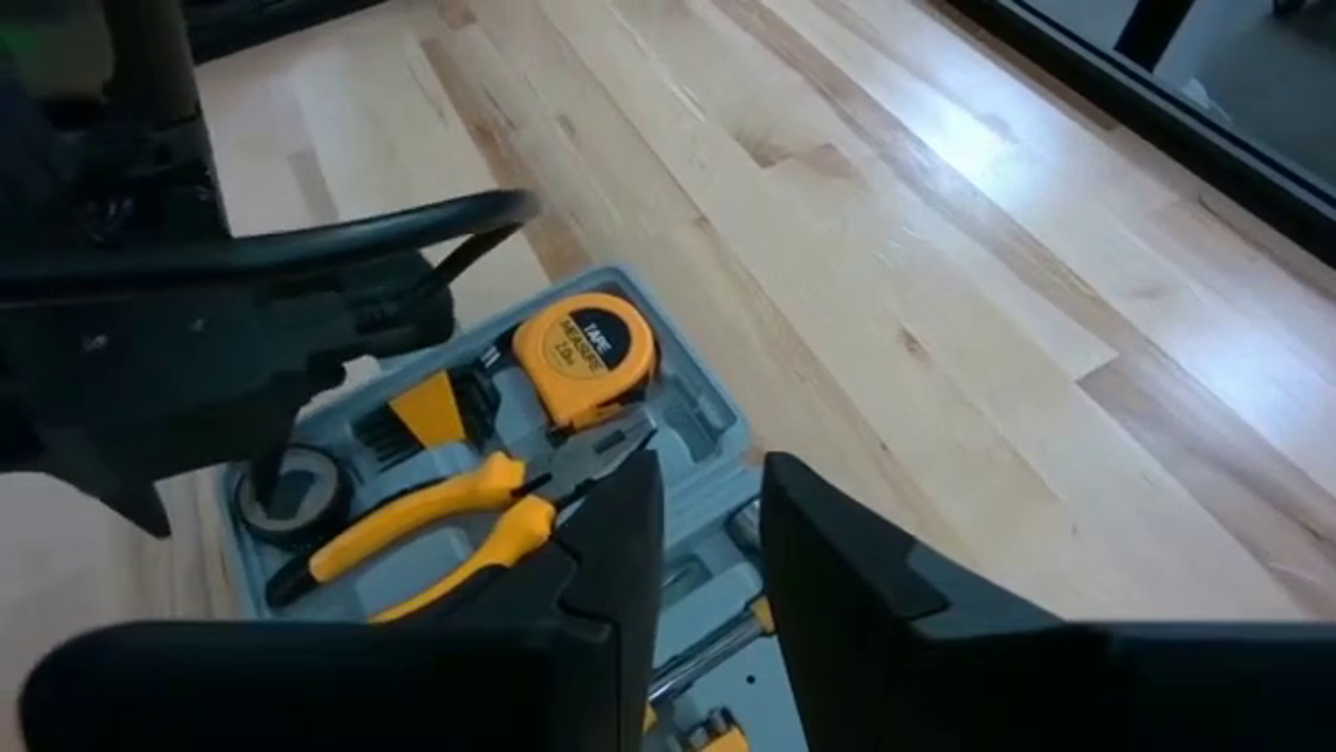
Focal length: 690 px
**Question:** At a 0.1m opening, is the yellow tape measure @ [581, 345] narrow enough for the gripper fingers?
**Answer:** yes

**Question:** Express, in the camera's frame, the shift needed to bring the yellow tape measure @ [581, 345] to the location of the case @ [712, 483]: left/right, up/down, forward/back. Measure in m. Use signs: + is right and up and forward.
**Answer:** 0.056, -0.056, -0.034

